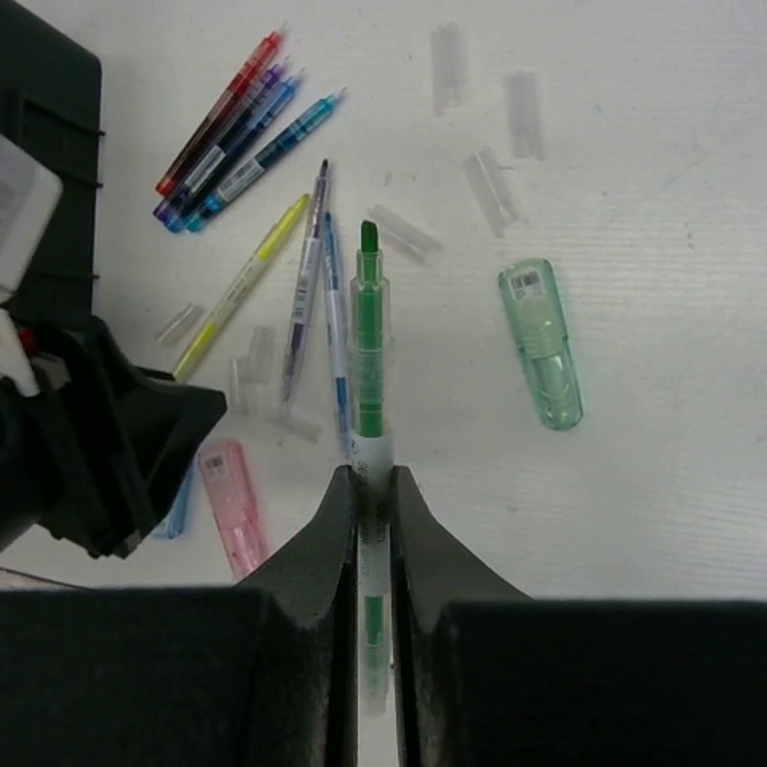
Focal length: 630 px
[request] Tell me the width of the yellow-green highlighter located at 528,288 in the real world. Report lengths in millimetres. Return JSON.
[reply] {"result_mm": 24}
[request] What's the camera's distance to the blue pen located at 318,112, in millimetres? Return JSON.
[reply] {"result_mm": 349}
[request] How far is the red pen located at 205,135 from me, looking through this camera, in millimetres? Return JSON.
[reply] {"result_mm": 370}
[request] Between the red pen located at 205,135 and the yellow-green highlighter located at 528,288, what's the distance, in millimetres? Return JSON.
[reply] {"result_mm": 212}
[request] Need depth of the green pen located at 373,459 from the camera. Report lengths in millimetres. Return JSON.
[reply] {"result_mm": 134}
[request] Would you say the yellow highlighter located at 216,320 or the yellow-green highlighter located at 528,288 is farther from the camera? Return JSON.
[reply] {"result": "yellow highlighter"}
